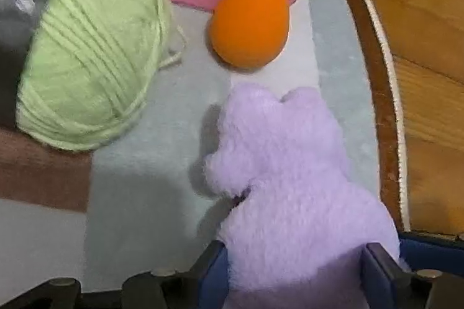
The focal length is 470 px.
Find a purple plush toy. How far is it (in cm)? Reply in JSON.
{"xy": [295, 233], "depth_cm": 14.8}
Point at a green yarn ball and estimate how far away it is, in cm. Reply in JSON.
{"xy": [102, 35], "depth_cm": 13.4}
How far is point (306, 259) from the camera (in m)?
0.145
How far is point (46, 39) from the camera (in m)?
0.122
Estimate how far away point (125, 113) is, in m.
0.157
